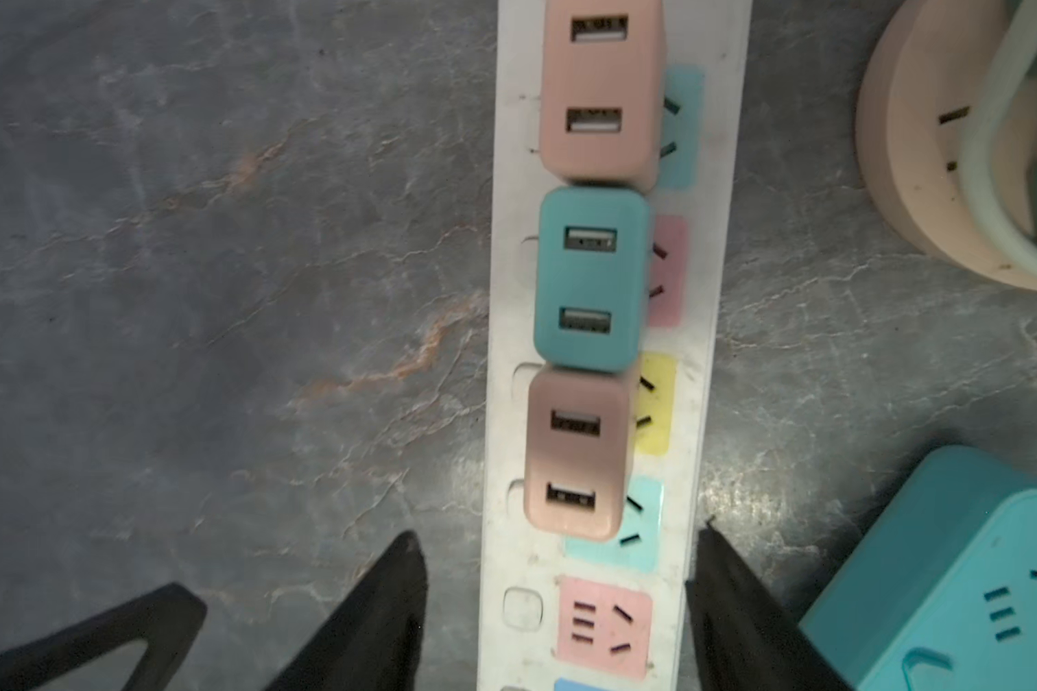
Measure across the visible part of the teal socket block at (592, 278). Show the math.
Physical size ≈ 2.6 cm
Edges: (537, 276), (646, 281)
Size in pixels = √((646 - 537)² + (281 - 276)²) = 109 px
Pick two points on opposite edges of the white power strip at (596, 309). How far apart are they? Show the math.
Physical size ≈ 7.7 cm
Edges: (490, 305), (717, 314)
Size in pixels = √((717 - 490)² + (314 - 305)²) = 227 px
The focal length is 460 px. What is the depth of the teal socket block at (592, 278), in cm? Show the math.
Depth = focal length × physical size / size in pixels = 460 × 2.6 / 109 = 11.0 cm
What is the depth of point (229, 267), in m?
0.22
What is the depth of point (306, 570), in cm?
23.4
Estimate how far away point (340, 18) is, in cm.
19.1
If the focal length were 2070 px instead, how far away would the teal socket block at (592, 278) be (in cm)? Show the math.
Depth = focal length × physical size / size in pixels = 2070 × 2.6 / 109 = 49.4 cm
